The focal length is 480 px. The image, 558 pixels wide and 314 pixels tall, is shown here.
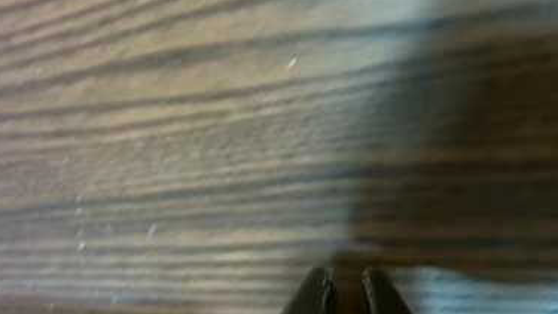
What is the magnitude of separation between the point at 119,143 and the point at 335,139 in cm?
6.1

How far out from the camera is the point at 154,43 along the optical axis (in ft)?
0.397

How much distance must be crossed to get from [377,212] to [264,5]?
52 millimetres

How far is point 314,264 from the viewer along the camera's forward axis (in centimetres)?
11.7

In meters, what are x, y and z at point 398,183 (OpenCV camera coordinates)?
(0.026, 0.006, 0.102)

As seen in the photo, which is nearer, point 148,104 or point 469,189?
point 469,189

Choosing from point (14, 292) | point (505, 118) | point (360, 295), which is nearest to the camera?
point (505, 118)

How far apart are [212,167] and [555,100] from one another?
0.079 metres

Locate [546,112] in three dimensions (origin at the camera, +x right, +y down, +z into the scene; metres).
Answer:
(0.050, -0.008, 0.085)

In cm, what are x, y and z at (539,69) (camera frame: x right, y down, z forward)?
(4.8, -1.6, 8.3)

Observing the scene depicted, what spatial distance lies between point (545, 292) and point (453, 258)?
0.019 meters

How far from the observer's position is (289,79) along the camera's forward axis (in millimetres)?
107

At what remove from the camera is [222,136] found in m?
0.119

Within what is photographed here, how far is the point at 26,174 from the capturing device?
15.4 cm

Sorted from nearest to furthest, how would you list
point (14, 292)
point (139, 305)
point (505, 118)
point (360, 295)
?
point (505, 118), point (360, 295), point (139, 305), point (14, 292)

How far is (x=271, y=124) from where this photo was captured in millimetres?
112

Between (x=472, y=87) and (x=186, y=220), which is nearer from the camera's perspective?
(x=472, y=87)

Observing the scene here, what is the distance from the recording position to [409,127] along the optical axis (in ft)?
0.319

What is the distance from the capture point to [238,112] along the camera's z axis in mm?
115

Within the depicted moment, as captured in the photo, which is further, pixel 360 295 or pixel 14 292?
pixel 14 292

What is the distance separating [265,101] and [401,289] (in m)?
0.052

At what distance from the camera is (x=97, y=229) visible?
0.481ft
